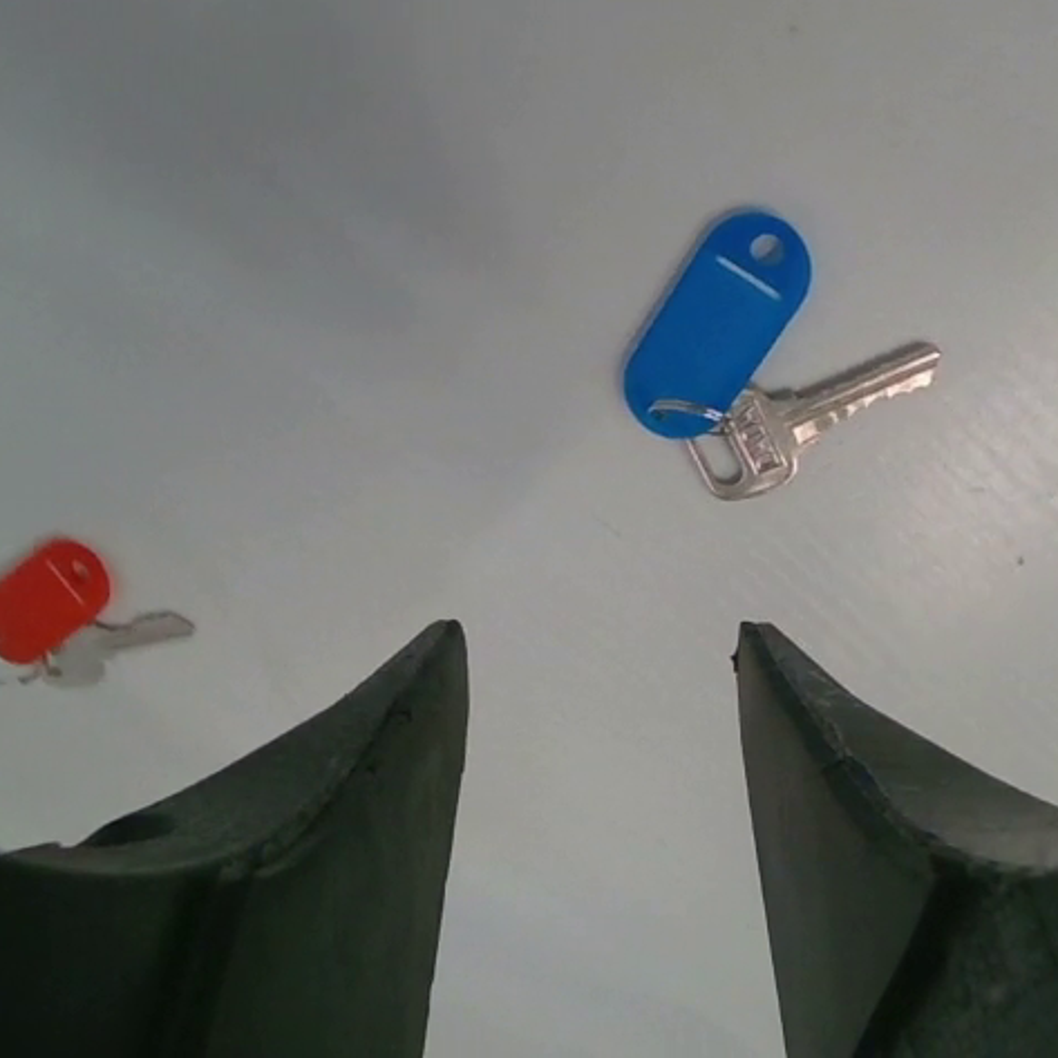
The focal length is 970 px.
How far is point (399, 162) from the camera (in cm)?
18.5
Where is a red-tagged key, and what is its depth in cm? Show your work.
Pixel: (43, 600)
Edges: (14, 565), (70, 636)
Size in pixels = √((70 - 14)² + (636 - 565)²) = 90 px
Real size ≈ 2.2 cm
Distance from the camera = focal length · real size / size in pixels = 970 · 2.2 / 90 = 23.7 cm
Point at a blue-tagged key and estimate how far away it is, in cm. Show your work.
Pixel: (741, 285)
Edges: (647, 428), (785, 221)
Size in pixels = √((785 - 647)² + (428 - 221)²) = 249 px
Real size ≈ 4.8 cm
Distance from the camera = focal length · real size / size in pixels = 970 · 4.8 / 249 = 18.7 cm
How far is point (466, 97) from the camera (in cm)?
17.7
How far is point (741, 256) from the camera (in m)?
0.181
